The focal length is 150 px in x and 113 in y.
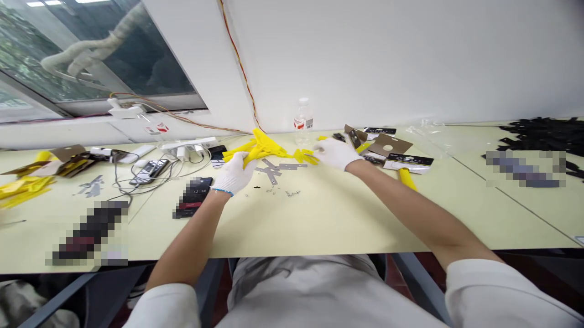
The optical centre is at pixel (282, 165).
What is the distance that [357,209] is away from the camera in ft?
1.18

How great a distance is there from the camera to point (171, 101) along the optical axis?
647mm

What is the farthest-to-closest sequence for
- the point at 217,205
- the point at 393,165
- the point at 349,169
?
the point at 393,165 > the point at 349,169 > the point at 217,205

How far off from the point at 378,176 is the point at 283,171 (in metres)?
0.28

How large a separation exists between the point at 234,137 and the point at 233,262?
634mm

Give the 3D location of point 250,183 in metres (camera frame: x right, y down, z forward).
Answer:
(-0.105, 0.079, 0.470)

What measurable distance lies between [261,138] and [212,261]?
0.44m

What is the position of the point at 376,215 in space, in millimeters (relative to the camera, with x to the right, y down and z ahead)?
(225, 163, 351)

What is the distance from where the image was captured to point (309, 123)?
1.671ft

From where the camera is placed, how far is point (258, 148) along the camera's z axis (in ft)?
1.27

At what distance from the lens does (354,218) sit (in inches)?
13.81

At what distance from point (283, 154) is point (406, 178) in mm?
403

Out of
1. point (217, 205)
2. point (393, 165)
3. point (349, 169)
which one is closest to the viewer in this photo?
point (217, 205)

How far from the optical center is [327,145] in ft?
1.29

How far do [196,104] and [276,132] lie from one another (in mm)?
395

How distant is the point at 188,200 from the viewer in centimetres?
44.0

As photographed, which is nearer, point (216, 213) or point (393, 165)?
point (216, 213)

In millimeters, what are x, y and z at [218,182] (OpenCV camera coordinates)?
(-148, 54, 334)

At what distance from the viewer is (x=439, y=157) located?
1.657 ft

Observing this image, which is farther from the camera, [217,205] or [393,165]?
[393,165]

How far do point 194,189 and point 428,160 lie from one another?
2.363 feet

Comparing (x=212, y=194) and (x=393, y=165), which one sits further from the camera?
(x=393, y=165)

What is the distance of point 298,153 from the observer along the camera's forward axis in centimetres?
56.7
